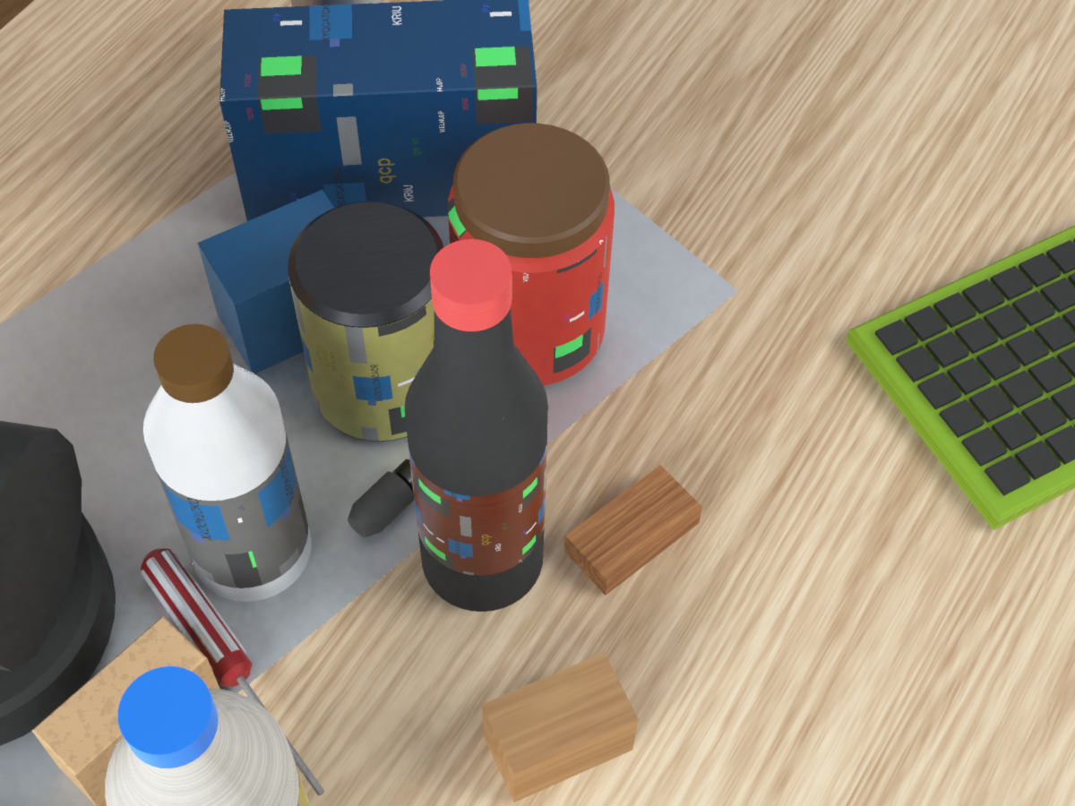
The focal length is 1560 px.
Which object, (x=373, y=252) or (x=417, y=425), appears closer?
(x=417, y=425)

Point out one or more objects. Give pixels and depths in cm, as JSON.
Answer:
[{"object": "bottle", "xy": [477, 438], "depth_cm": 62.4}]

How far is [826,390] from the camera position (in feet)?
2.694

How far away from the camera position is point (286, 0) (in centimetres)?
97.2

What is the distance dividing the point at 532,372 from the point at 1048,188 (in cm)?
40.8

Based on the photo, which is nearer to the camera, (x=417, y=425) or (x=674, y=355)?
(x=417, y=425)

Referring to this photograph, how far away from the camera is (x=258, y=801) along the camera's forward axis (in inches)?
21.17

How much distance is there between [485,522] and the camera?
26.51 inches

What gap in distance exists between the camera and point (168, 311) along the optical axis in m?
0.843

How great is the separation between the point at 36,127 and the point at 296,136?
19.5cm

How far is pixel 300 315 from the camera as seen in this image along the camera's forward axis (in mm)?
732

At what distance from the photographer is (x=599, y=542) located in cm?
75.2

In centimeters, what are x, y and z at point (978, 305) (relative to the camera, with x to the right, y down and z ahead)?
(23.5, -5.2, 83.1)

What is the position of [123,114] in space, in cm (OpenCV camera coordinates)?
(-24.5, -17.1, 91.9)

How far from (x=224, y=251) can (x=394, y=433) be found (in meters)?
0.126

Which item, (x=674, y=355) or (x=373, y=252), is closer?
(x=373, y=252)

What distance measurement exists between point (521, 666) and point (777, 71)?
41.6cm

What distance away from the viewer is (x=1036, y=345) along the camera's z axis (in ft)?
2.682
